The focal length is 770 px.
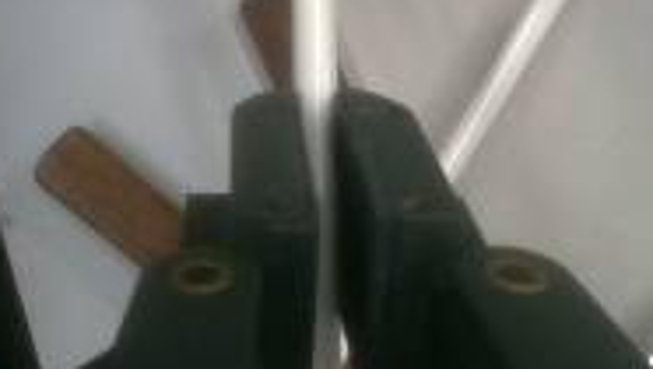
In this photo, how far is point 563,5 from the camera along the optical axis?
0.605 ft

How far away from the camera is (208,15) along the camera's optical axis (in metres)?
0.18

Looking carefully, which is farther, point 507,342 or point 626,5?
point 626,5

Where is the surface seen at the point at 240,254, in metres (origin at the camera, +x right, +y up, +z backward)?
(-0.008, -0.007, -0.073)

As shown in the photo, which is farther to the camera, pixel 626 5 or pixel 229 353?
pixel 626 5

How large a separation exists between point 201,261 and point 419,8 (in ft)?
0.42

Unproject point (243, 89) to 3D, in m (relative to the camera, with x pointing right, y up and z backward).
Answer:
(-0.020, 0.023, -0.180)

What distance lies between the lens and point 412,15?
0.18 meters

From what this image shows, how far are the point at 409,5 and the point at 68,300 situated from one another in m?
0.11

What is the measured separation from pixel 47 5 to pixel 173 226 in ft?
0.22

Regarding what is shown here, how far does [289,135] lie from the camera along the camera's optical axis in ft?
0.29

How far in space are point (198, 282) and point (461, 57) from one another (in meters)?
0.13

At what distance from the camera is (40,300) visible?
0.17 metres

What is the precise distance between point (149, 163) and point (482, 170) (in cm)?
7.7

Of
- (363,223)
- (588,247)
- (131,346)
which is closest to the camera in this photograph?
(131,346)

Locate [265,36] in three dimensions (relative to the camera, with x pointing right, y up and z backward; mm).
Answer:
(-14, 34, -172)

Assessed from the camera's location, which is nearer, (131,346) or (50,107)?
(131,346)

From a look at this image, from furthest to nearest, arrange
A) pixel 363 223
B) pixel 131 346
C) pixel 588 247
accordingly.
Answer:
pixel 588 247 > pixel 363 223 > pixel 131 346

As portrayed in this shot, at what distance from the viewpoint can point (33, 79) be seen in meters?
0.18

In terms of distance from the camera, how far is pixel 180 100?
17.9 cm

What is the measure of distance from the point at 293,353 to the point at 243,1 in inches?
4.45

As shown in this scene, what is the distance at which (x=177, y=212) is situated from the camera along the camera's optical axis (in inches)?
6.56

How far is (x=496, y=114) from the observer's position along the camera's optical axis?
0.18 meters
